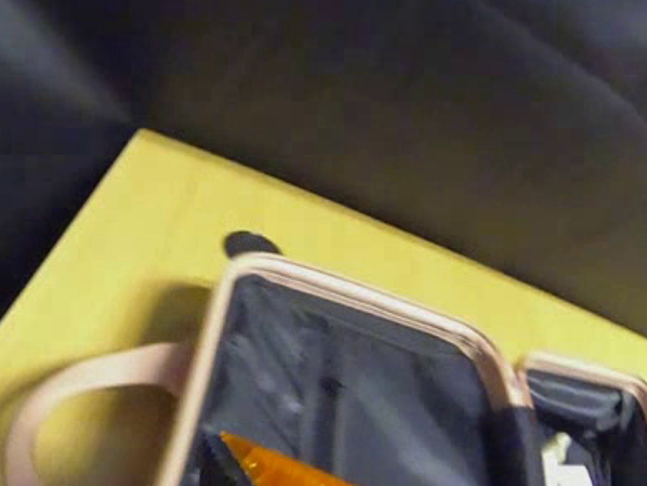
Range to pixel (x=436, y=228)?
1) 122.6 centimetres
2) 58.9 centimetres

2)

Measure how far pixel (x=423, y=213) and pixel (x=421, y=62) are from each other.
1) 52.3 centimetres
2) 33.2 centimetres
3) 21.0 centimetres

3)

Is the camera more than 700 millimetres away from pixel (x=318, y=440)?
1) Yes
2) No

2)

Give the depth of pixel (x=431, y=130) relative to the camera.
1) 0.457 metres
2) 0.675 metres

1)

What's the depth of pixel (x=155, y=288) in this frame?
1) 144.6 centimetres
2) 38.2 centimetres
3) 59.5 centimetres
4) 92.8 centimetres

2)

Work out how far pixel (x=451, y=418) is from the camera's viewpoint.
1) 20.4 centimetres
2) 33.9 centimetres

2)

